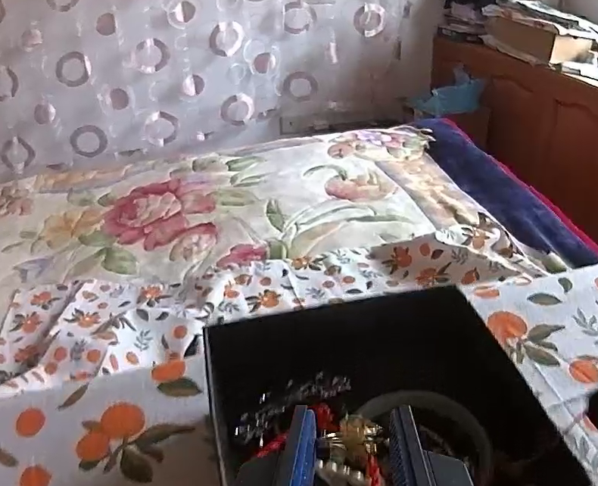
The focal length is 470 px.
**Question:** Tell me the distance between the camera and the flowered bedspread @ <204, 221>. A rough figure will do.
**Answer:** 1.0 m.

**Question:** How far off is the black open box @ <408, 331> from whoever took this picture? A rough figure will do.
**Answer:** 0.2 m.

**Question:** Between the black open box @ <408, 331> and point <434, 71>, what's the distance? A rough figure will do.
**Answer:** 2.1 m.

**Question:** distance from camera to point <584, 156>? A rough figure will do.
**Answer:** 1.3 m.

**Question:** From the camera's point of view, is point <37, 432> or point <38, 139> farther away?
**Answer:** Point <38, 139>.

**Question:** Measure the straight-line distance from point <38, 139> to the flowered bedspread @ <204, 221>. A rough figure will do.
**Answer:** 1.2 m.

